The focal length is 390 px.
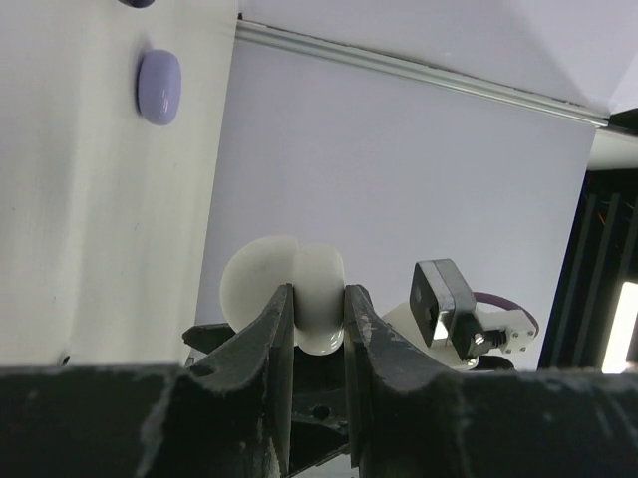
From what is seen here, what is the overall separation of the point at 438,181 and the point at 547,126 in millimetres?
321

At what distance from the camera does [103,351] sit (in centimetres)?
26.1

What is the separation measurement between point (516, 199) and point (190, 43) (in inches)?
34.00

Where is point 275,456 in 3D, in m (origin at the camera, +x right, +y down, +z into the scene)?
(-0.009, 0.038, 0.067)

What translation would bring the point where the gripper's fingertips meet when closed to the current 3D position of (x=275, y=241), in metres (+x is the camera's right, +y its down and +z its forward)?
(-0.018, -0.018, 0.009)

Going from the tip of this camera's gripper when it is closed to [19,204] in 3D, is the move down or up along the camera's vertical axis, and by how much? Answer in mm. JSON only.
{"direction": "up", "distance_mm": 32}

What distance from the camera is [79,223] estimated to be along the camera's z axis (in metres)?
0.19

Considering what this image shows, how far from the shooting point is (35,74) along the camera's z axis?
140 millimetres

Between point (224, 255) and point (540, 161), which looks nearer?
point (224, 255)

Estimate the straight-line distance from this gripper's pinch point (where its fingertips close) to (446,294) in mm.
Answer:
100

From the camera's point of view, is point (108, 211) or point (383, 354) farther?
point (108, 211)

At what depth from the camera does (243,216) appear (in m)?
0.86

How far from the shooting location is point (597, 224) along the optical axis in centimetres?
215.9

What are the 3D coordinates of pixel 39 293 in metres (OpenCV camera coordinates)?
(-0.123, 0.024, 0.165)

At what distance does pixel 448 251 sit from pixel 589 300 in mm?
1645

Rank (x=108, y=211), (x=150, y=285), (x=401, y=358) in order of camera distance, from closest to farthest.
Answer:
1. (x=401, y=358)
2. (x=108, y=211)
3. (x=150, y=285)

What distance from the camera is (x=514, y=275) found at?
100.9 centimetres

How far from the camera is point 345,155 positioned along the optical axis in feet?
2.91

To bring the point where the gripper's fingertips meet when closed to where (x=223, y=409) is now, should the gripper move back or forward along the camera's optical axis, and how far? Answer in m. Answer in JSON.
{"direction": "back", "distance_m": 0.108}

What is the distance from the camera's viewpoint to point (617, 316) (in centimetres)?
193.5

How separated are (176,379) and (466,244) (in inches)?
39.59

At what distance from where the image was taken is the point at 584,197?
7.386 ft

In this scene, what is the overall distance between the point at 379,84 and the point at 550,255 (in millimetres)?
633

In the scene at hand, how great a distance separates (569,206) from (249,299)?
109.4cm

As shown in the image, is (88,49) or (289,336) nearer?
(289,336)

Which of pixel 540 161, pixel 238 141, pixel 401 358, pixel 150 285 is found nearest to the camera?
pixel 401 358

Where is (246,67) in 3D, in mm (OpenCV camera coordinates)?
(-167, -364, 822)
